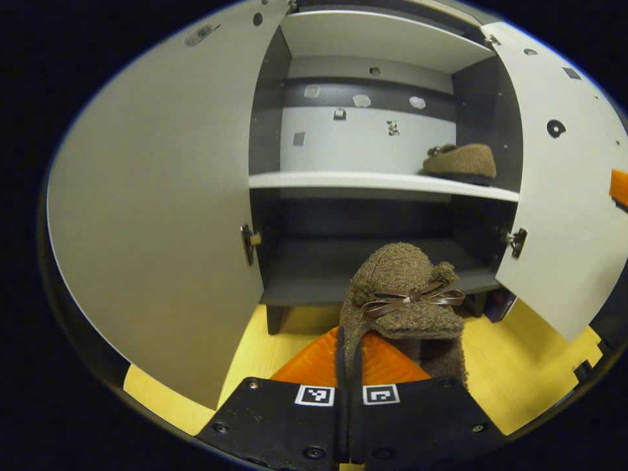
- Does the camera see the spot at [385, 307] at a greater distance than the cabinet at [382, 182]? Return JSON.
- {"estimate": false}
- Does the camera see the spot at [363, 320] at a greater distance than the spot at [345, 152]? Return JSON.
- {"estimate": false}
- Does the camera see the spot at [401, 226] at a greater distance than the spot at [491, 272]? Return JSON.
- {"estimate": true}
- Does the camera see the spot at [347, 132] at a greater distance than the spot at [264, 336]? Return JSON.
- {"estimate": true}
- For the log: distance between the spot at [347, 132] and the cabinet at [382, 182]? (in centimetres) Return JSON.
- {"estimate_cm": 29.9}
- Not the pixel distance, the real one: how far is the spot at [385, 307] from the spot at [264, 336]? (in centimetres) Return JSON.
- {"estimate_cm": 31.2}
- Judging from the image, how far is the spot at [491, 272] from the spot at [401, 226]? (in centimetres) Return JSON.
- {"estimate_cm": 26.6}
